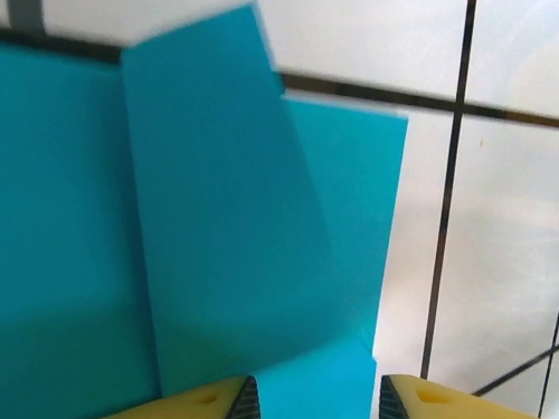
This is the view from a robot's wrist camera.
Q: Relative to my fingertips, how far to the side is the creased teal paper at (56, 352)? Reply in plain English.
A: To be in line with the creased teal paper at (56, 352), the fingertips should slide 41 mm to the left.
